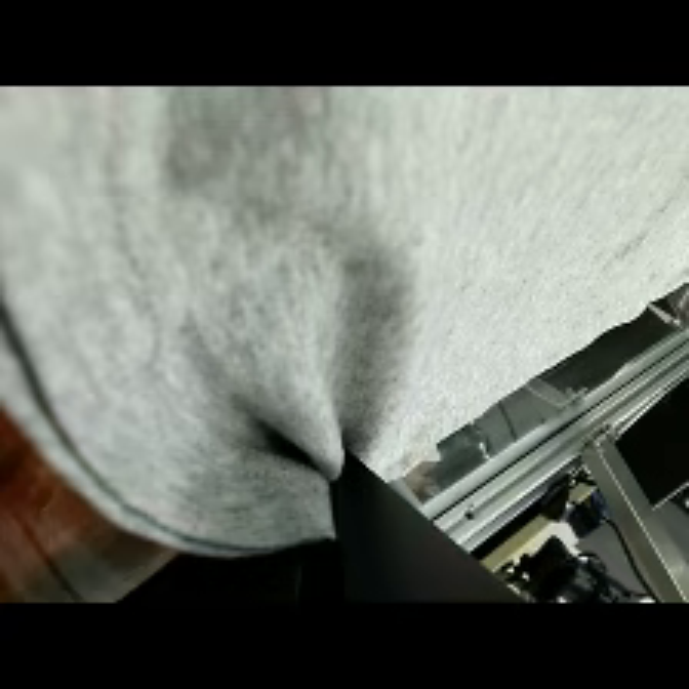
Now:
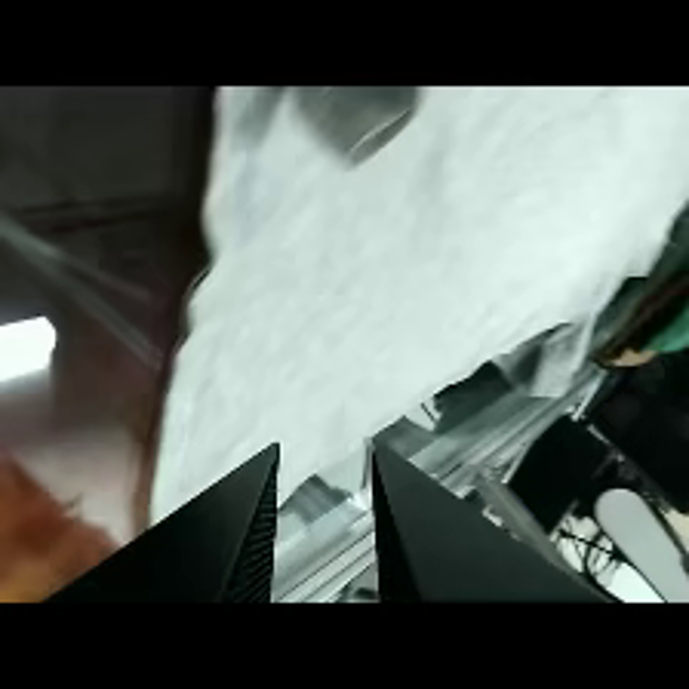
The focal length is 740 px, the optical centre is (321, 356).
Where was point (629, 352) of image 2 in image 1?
out of view
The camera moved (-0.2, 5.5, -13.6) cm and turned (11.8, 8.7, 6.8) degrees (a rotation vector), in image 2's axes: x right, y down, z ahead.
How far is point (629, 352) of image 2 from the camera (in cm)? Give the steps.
Match in image 1: out of view, so can't triangulate
Depth by eye ≈ 97.0 cm
